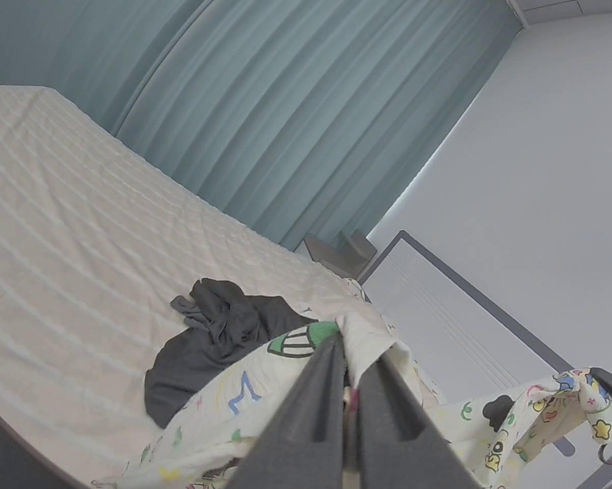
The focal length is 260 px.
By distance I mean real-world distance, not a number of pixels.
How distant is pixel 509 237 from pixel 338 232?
43.99 inches

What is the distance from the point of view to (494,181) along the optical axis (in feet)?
3.61

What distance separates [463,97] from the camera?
1.49 m

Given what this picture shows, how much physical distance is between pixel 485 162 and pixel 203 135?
159.6cm

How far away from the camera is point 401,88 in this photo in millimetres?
1408

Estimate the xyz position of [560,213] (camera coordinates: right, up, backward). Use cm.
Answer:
(99.7, 8.1, -74.0)

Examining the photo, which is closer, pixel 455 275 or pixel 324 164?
pixel 455 275

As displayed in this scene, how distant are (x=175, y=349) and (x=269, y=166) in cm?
120.9

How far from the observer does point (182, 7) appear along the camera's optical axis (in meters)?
1.00

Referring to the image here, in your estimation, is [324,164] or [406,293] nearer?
[406,293]

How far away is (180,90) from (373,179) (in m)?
1.30

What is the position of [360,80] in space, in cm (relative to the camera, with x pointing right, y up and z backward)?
(30.2, 97.5, -134.8)

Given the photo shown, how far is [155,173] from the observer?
1.07 m

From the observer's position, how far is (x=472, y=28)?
1242mm

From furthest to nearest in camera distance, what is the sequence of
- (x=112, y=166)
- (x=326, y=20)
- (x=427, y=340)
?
(x=326, y=20) > (x=427, y=340) > (x=112, y=166)

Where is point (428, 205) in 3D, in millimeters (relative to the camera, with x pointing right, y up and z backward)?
(739, 225, -1464)

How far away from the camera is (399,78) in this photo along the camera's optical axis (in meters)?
1.37

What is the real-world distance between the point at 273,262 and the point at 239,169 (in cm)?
64.7

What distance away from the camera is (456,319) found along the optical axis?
968 mm

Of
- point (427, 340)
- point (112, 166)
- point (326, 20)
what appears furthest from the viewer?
point (326, 20)

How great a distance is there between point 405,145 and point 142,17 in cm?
178.3

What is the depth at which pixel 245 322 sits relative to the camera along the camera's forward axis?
56.0 centimetres

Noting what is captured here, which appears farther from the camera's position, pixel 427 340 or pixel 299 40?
pixel 299 40
